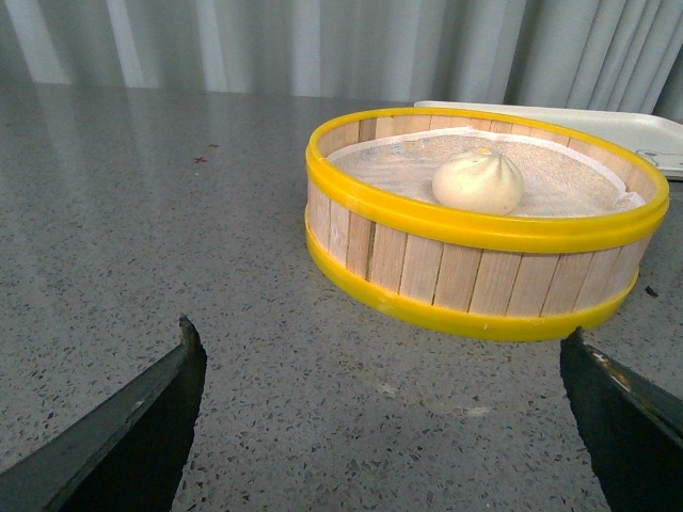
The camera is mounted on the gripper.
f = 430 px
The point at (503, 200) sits 26.6 centimeters from the camera.
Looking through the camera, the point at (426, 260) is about 20.3 centimeters away.
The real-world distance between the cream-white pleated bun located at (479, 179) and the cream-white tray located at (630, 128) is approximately 54.5 centimeters.
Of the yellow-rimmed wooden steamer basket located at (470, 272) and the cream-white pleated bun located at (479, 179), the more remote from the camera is the cream-white pleated bun.
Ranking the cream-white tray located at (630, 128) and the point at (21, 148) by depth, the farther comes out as the cream-white tray located at (630, 128).
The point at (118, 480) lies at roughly 6.7 centimeters from the camera.
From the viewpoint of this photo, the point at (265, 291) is 24.2 centimeters away.
